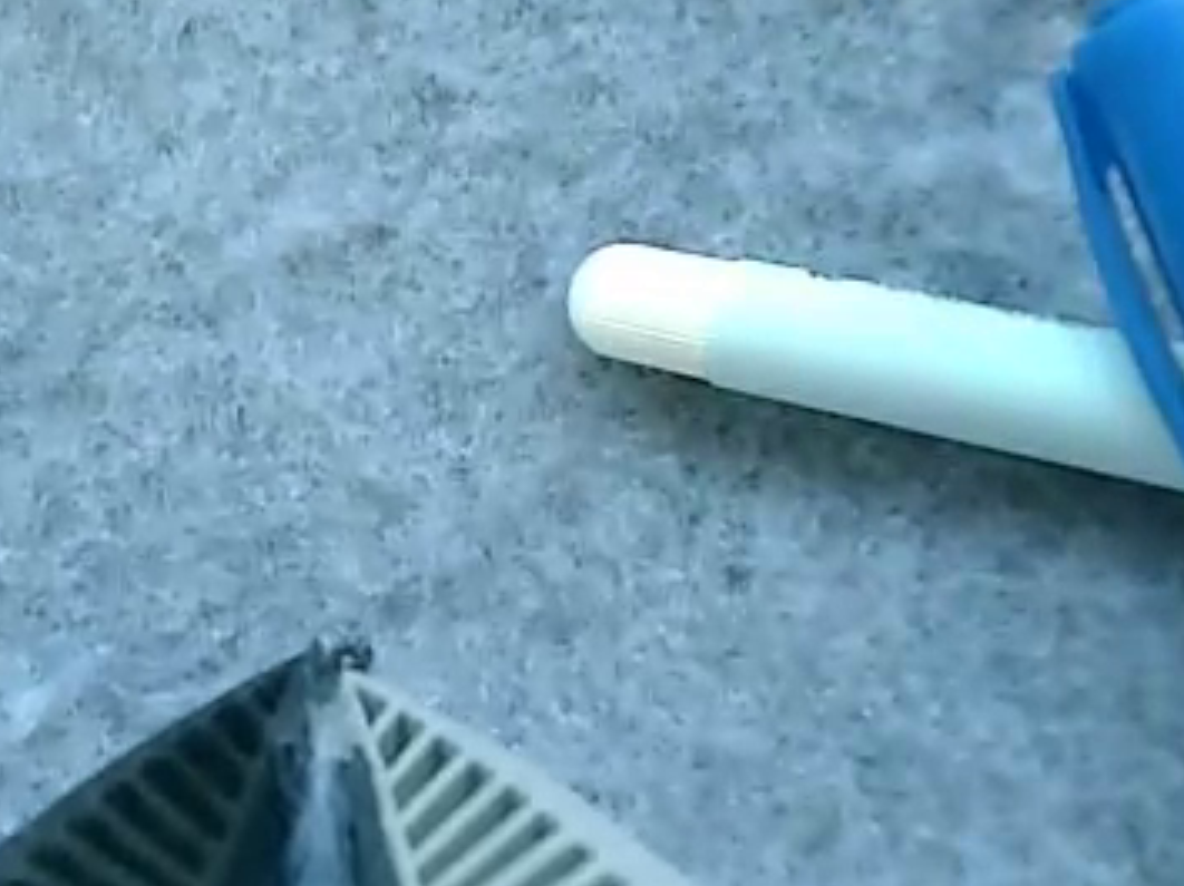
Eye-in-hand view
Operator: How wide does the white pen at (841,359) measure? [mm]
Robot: 12 mm.
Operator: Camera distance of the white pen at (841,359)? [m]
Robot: 0.135 m.
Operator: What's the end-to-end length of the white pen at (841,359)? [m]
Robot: 0.051 m.
